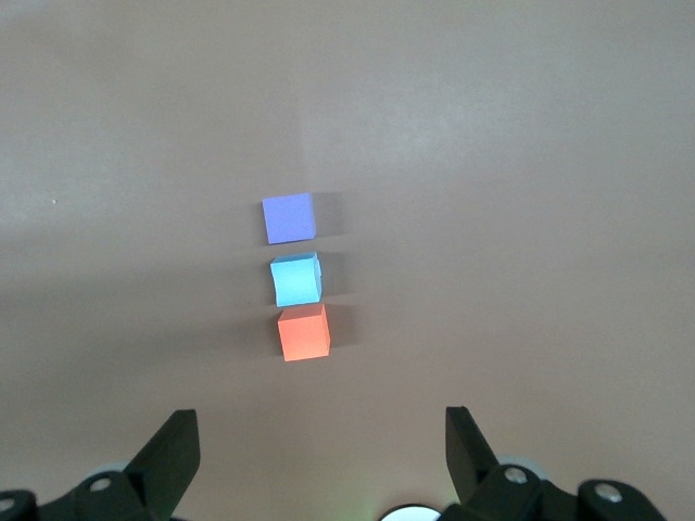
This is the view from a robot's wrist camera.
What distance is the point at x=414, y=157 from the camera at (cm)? Around 59.0 cm
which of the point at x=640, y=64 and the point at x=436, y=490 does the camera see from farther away The point at x=436, y=490
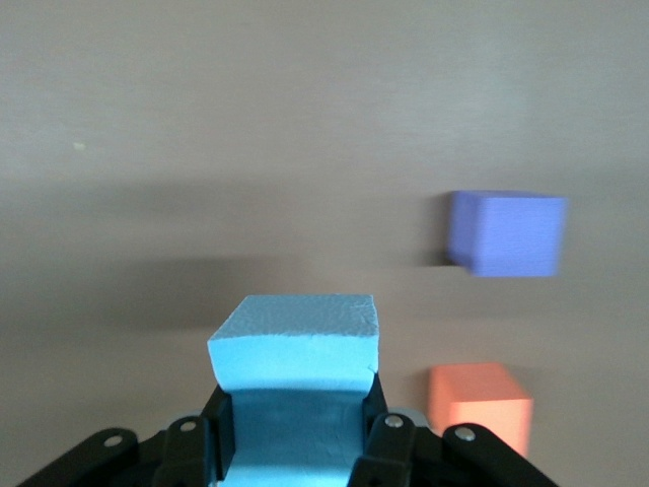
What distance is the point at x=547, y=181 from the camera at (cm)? Around 33.2 cm
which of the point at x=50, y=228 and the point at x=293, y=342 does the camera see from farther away The point at x=50, y=228
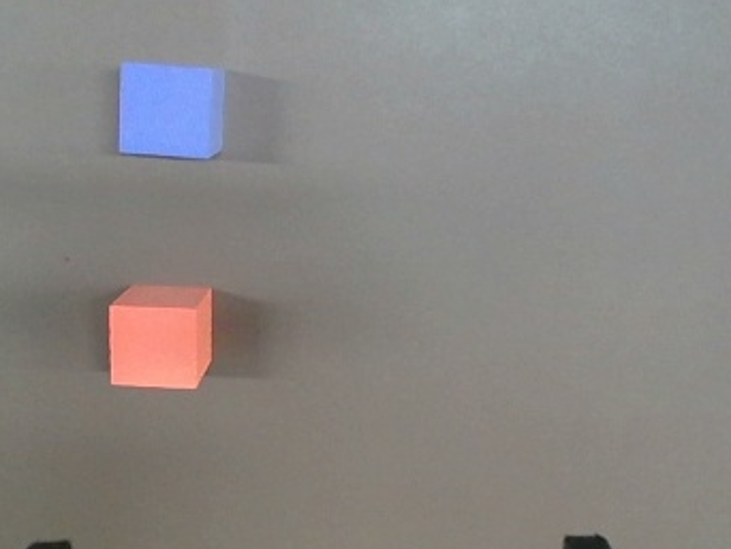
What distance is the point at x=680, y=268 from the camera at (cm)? Around 63.0 cm
